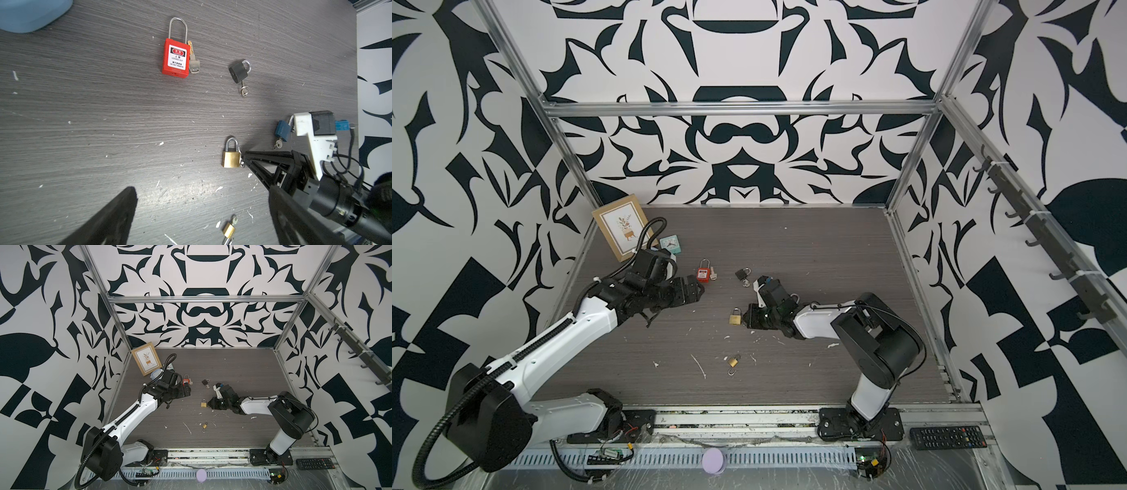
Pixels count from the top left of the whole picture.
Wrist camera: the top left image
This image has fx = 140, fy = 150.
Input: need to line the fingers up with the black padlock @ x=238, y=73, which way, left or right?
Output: Should be right.
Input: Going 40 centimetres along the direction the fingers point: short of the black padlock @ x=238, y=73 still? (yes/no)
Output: No.
